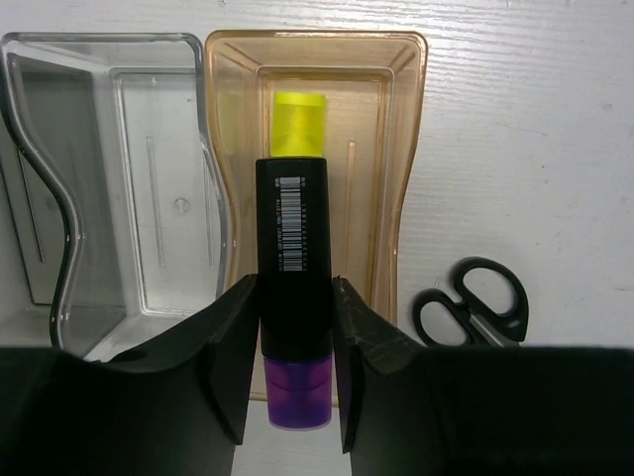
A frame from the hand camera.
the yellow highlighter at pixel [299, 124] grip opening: 0.026 metres
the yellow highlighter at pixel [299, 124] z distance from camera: 0.190 metres
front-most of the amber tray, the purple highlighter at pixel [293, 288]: The purple highlighter
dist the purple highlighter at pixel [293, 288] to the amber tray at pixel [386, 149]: 0.108 metres
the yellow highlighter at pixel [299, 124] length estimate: 0.149 metres
